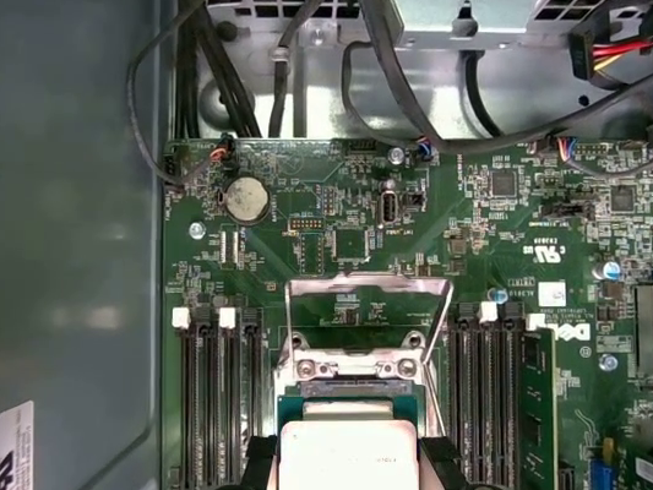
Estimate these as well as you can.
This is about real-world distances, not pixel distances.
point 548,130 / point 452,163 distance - 45 millimeters
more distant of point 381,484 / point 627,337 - point 627,337
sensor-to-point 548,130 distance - 227 millimeters
